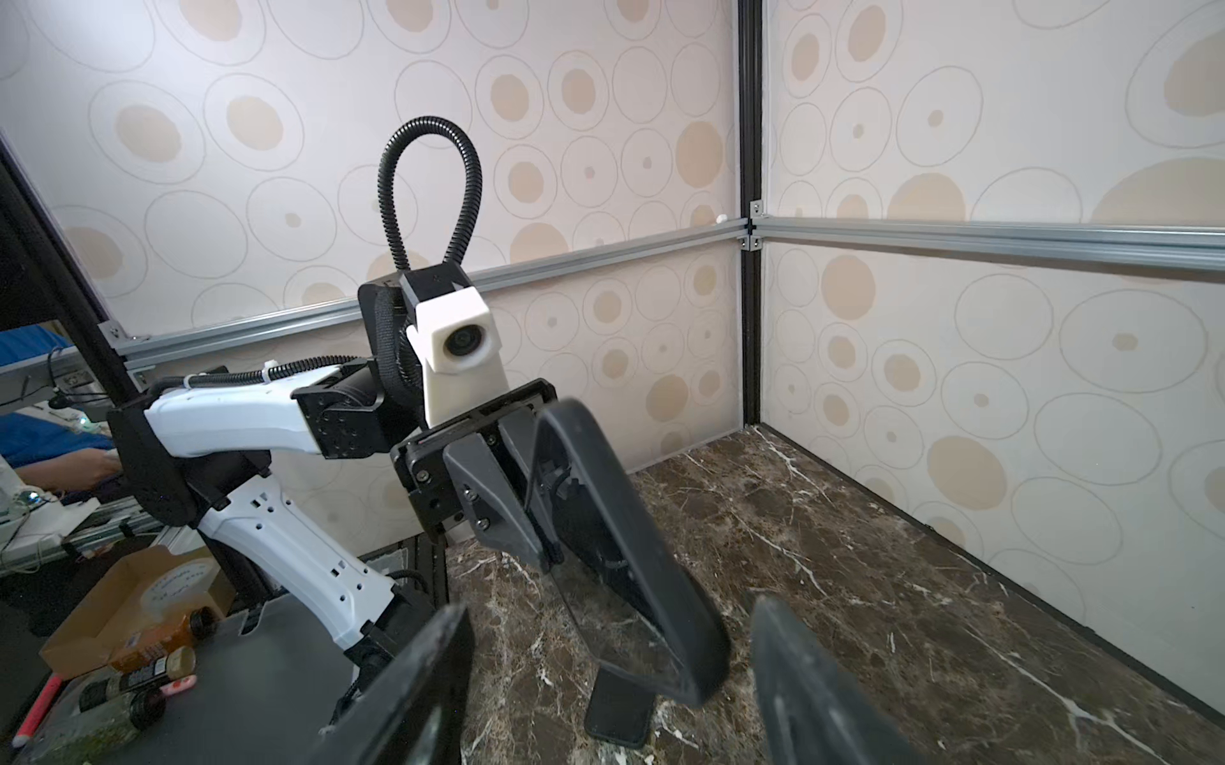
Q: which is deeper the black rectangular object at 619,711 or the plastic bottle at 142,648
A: The plastic bottle
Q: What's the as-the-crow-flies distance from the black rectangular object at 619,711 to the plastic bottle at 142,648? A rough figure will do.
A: 27 inches
